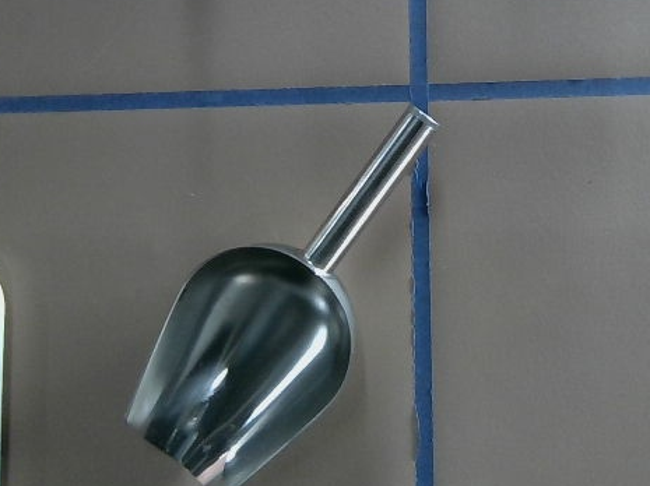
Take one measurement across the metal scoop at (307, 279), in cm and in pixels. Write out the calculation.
Actual size: about 23.4 cm
Endpoints: (169, 455), (434, 120)
Size in pixels = sqrt((434 - 169)^2 + (455 - 120)^2) = 427 px
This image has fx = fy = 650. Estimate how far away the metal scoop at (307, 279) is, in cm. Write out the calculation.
Distance = focal length * actual size / size in pixels = 650 * 23.4 / 427 = 35.6 cm
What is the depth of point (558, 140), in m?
0.369
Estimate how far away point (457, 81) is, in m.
0.375
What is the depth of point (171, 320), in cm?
34.0
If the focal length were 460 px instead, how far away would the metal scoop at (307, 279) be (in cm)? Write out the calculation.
Distance = focal length * actual size / size in pixels = 460 * 23.4 / 427 = 25.2 cm
